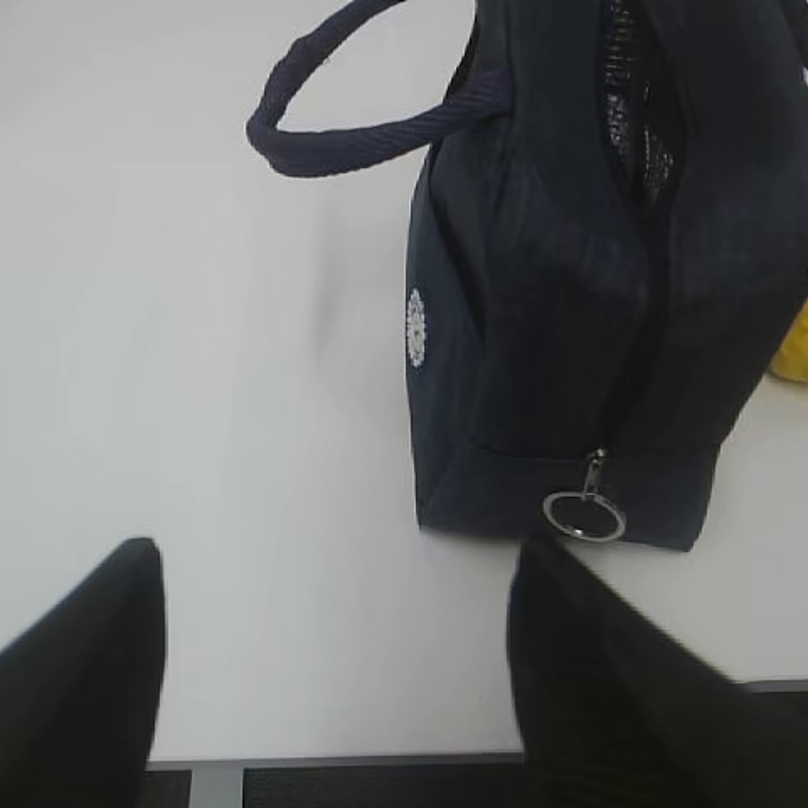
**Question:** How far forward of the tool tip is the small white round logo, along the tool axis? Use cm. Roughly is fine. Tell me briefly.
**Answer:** Close to 24 cm.

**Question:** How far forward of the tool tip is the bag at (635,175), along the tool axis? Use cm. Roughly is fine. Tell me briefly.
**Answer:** Close to 15 cm.

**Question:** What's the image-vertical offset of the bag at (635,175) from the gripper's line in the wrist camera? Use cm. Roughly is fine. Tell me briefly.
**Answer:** 4 cm up.

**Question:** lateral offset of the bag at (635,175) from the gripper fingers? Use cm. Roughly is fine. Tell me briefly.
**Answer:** Looks like 9 cm right.

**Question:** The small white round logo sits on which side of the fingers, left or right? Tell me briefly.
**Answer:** Going by the photo, right.

